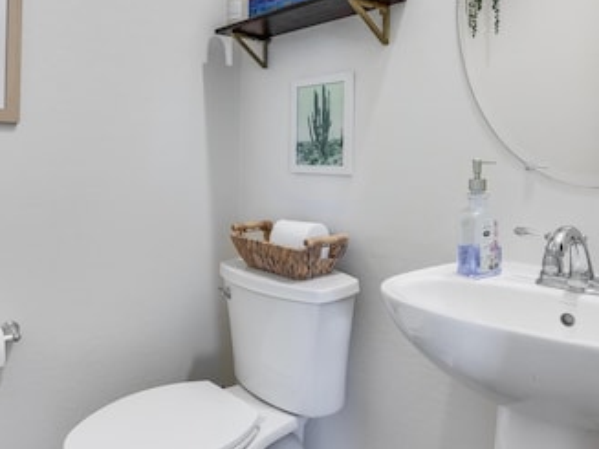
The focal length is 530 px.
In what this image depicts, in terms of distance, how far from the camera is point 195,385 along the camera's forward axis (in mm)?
1532

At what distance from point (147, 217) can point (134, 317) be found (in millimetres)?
316

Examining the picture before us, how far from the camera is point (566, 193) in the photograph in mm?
1135

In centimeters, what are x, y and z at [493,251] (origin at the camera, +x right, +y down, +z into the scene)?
(40, 5, 116)

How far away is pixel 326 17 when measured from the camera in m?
1.48

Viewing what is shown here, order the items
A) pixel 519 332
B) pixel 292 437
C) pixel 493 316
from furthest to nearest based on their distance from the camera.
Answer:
1. pixel 292 437
2. pixel 493 316
3. pixel 519 332

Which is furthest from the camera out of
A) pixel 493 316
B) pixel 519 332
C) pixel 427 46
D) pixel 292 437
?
pixel 292 437

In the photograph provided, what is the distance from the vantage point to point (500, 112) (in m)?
1.21

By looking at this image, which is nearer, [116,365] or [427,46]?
[427,46]

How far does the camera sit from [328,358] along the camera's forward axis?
4.80 feet

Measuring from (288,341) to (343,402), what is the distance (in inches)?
10.2

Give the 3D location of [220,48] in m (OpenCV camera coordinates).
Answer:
(-0.28, -0.61, 1.77)

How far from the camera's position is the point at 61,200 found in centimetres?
146

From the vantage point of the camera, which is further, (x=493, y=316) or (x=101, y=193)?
(x=101, y=193)

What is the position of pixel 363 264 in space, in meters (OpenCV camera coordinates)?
(0.17, 0.10, 1.52)

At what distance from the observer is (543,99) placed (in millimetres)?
1153

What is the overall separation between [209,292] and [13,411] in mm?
678

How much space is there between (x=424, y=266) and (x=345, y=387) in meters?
0.44

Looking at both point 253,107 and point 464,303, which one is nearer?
point 464,303

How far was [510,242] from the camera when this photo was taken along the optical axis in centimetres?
123

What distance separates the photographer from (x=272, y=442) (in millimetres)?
1396

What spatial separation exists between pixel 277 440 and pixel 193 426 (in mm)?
278

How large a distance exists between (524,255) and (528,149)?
23 cm
